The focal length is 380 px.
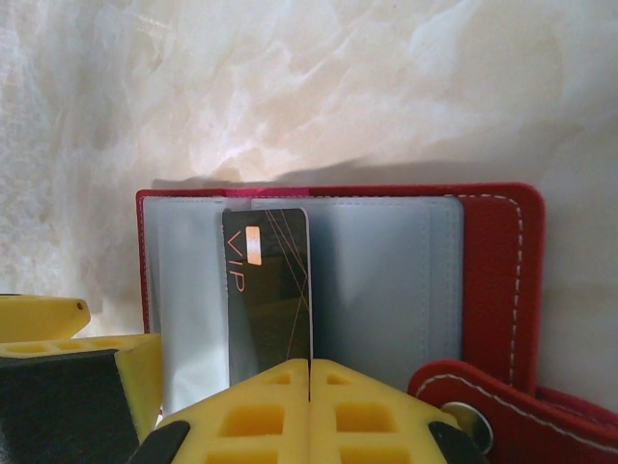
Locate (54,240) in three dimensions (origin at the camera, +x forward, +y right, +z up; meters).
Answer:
(0.282, -0.191, -0.003)

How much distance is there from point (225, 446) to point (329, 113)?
0.086 m

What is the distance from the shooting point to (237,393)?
0.240 ft

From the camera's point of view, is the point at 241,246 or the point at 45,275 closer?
the point at 241,246

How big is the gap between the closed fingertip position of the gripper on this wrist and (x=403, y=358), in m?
0.023

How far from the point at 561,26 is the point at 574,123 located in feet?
0.061

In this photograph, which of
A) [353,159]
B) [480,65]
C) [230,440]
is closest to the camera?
[230,440]

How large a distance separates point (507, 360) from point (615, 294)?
0.022 m

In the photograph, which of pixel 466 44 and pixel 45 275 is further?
pixel 45 275

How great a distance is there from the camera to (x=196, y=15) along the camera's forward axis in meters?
0.147

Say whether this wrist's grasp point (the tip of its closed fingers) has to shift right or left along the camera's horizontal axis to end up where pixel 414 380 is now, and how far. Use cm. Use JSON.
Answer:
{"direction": "right", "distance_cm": 2.2}

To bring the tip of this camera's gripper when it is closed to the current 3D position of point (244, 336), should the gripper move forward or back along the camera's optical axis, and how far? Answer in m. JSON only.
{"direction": "forward", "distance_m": 0.021}

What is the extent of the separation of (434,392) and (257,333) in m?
0.053

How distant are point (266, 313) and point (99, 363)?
2.17 inches

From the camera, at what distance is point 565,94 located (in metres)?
0.071

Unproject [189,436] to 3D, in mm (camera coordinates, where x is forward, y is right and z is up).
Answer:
(60, -19, -32)

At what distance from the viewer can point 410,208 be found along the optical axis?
0.082m

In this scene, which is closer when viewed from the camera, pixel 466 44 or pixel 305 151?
pixel 466 44

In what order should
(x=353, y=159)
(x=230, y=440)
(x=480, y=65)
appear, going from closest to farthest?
(x=230, y=440), (x=480, y=65), (x=353, y=159)

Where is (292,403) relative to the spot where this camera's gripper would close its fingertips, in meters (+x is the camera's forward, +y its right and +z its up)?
(-0.024, -0.004, 0.005)

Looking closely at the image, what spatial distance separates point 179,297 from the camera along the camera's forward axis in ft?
0.454

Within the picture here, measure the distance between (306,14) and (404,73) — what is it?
0.040 meters

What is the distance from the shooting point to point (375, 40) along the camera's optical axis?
0.097m

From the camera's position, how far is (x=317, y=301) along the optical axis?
100 millimetres

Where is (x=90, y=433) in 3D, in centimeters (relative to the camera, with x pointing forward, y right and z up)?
(11.2, -6.5, -5.9)

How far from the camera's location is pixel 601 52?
0.068 meters

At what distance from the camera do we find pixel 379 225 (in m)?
0.087
